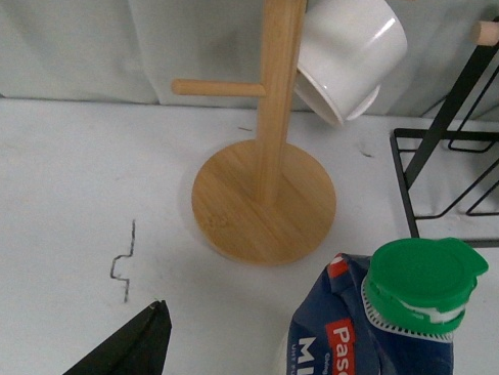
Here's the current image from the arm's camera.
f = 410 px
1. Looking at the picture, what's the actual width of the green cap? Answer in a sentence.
My estimate is 1.1 in.
